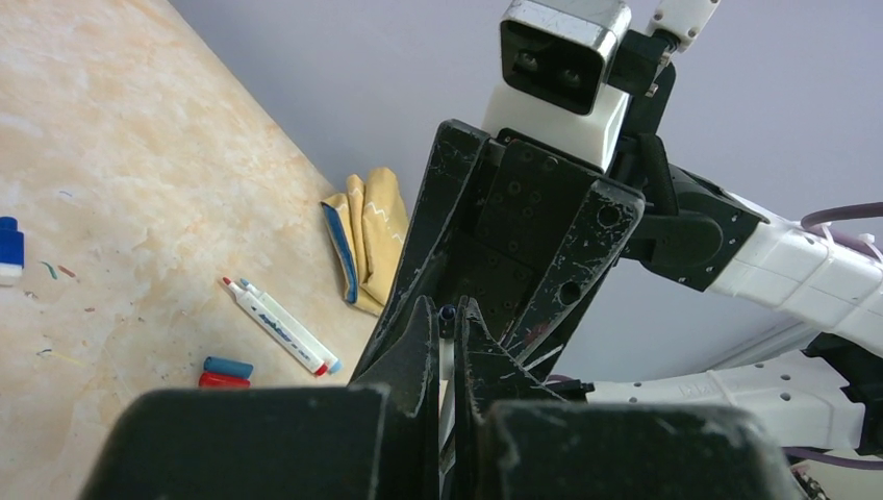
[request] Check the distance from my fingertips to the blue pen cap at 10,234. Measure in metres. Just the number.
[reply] 0.262
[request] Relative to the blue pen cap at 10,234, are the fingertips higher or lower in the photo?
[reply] lower
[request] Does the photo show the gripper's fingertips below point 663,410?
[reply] no
